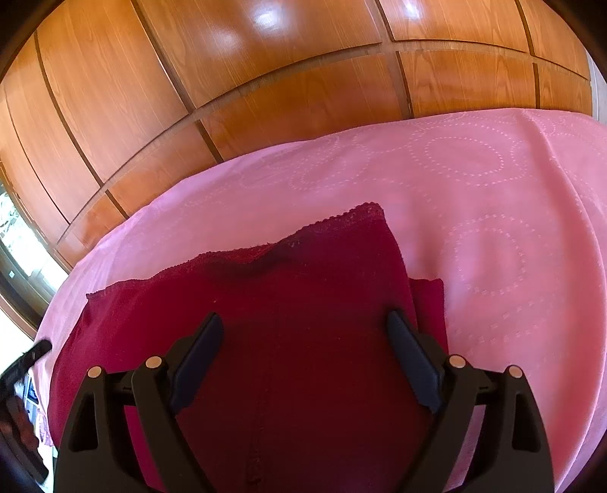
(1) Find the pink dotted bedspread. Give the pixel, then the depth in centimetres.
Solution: (493, 212), 15 cm
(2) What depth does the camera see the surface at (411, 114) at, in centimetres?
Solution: 31 cm
